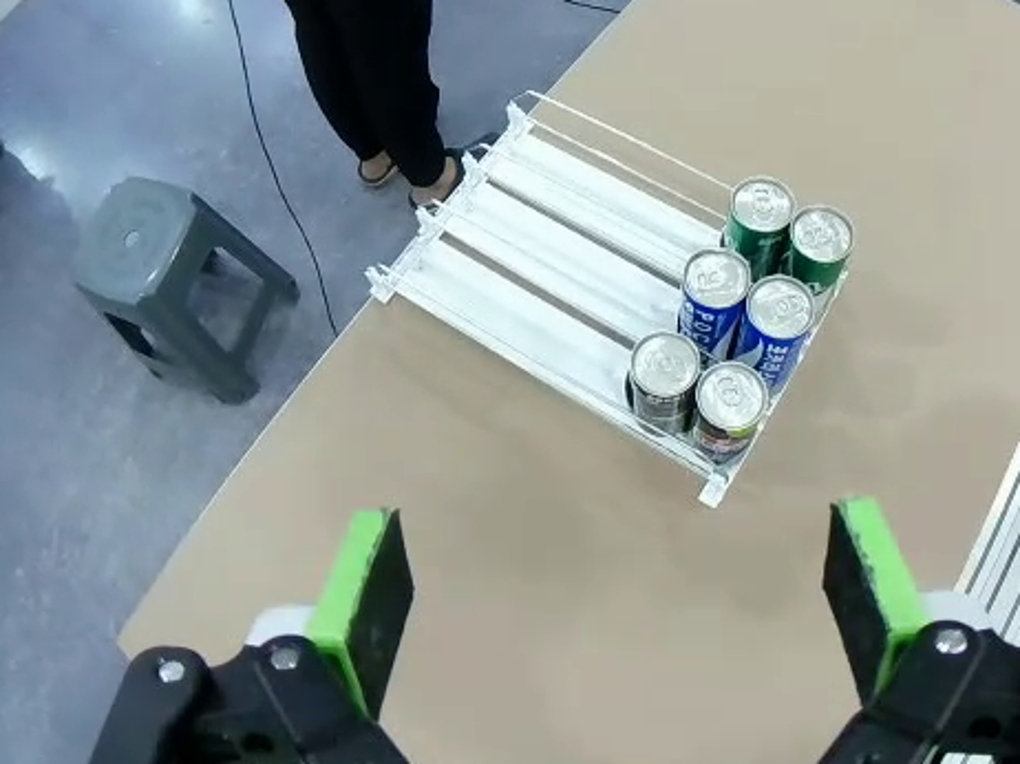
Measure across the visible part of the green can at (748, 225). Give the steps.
Physical span ≈ 4.8 cm
Edges: (727, 222), (787, 233)
Span in pixels = √((787 - 727)² + (233 - 222)²) = 61 px
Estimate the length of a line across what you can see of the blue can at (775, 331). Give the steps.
Physical span ≈ 4.7 cm
Edges: (743, 324), (805, 339)
Span in pixels = √((805 - 743)² + (339 - 324)²) = 64 px
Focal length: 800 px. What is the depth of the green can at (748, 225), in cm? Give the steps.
Distance = focal length · physical span / span in pixels = 800 · 4.8 / 61 = 63.0 cm
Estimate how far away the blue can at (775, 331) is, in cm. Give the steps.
Distance = focal length · physical span / span in pixels = 800 · 4.7 / 64 = 58.8 cm
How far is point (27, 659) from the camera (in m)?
1.297
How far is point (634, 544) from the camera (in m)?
0.636
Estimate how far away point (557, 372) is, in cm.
70.1
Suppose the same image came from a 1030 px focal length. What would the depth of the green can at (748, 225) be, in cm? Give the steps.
Distance = focal length · physical span / span in pixels = 1030 · 4.8 / 61 = 81.0 cm
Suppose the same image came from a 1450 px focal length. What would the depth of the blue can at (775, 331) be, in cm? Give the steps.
Distance = focal length · physical span / span in pixels = 1450 · 4.7 / 64 = 106.5 cm
